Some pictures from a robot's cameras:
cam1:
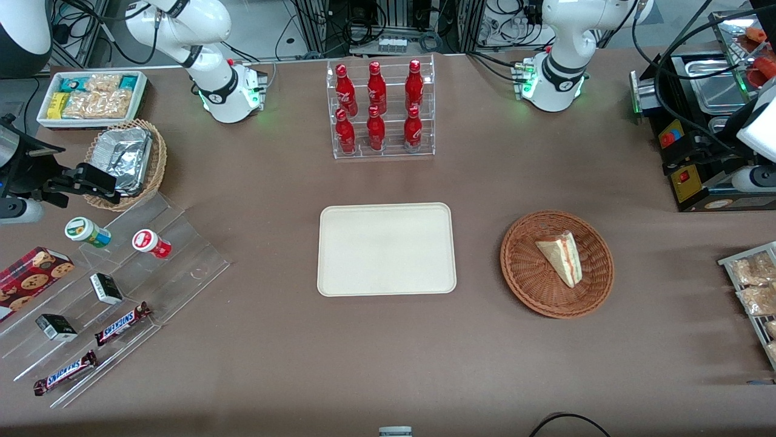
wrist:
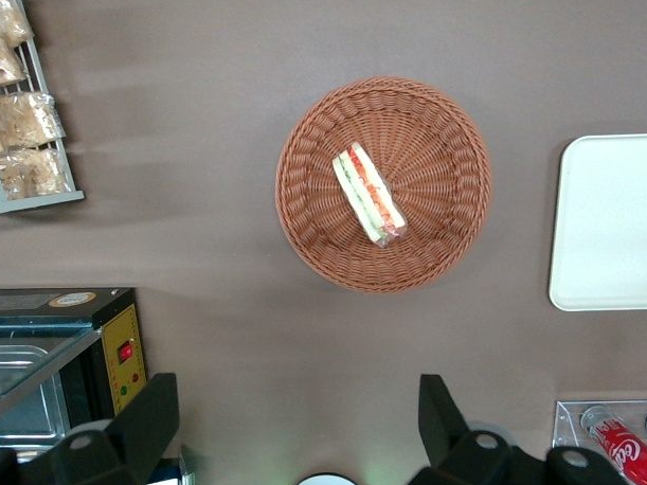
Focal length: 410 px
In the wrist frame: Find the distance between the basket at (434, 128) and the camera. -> 574mm
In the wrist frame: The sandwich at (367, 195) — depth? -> 526mm
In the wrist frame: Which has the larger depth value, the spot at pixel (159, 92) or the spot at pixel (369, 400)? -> the spot at pixel (369, 400)
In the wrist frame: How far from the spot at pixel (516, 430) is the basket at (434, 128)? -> 527mm
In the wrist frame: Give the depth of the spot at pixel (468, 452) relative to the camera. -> 99mm
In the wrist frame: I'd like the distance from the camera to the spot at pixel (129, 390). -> 638mm
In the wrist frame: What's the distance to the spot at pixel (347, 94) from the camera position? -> 533mm
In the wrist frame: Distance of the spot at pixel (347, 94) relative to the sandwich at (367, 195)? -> 133mm
